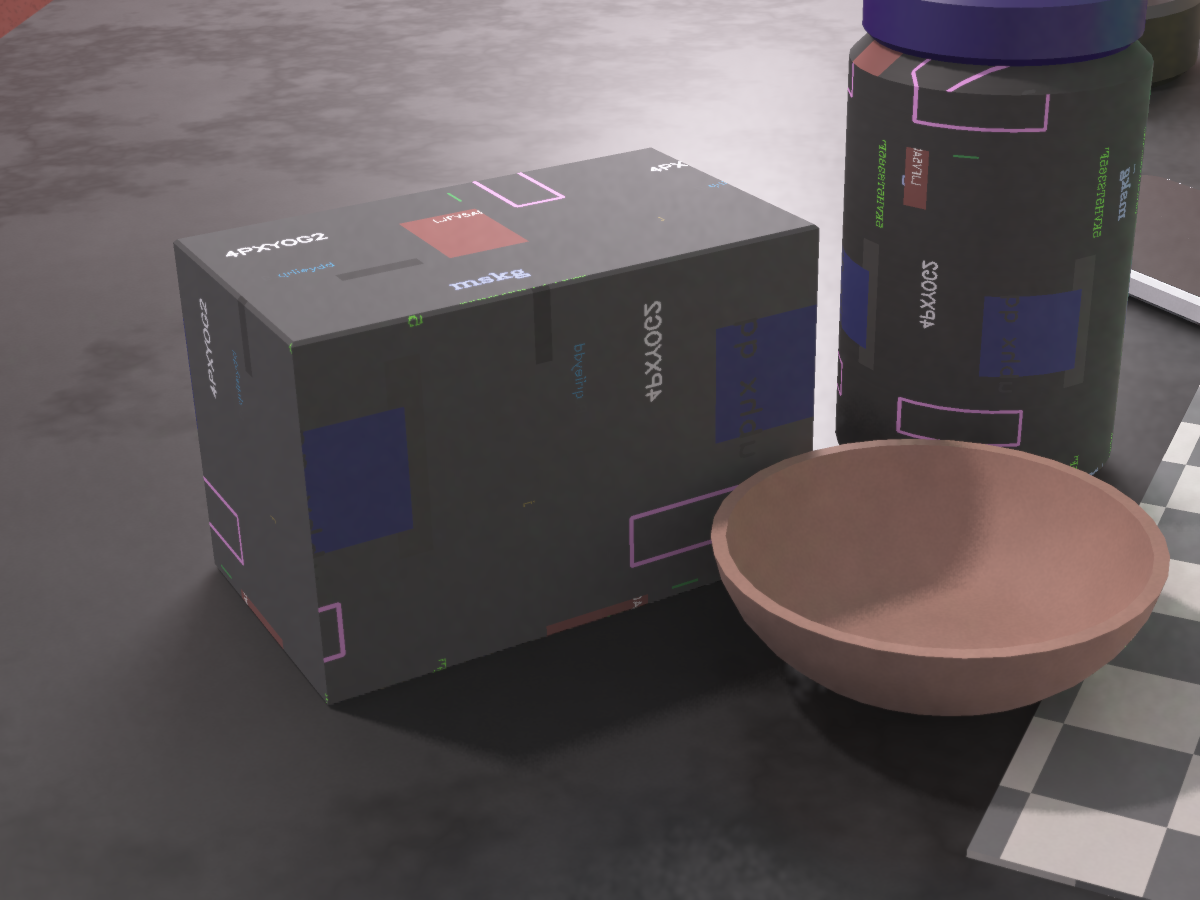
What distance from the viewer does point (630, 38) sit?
874mm

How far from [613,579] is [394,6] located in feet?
1.993

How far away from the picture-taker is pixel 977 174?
1.335ft

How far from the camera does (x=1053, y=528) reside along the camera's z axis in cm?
40.1

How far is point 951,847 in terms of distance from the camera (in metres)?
0.334

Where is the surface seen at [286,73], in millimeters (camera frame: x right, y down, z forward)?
(-139, -167, 831)

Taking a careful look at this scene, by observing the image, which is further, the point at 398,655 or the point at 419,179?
the point at 419,179

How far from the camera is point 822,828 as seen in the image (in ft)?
1.113

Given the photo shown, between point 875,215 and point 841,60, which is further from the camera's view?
point 841,60

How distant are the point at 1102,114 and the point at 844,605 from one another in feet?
0.394

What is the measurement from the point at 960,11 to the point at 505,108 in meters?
0.396

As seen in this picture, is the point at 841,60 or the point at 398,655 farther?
the point at 841,60

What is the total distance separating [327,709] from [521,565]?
1.94 inches

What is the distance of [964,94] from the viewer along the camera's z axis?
1.314 ft

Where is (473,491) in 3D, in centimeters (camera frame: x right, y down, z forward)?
(-2.5, 0.8, 37.6)

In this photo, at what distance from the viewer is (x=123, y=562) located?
434 mm

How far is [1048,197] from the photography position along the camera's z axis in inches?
16.08
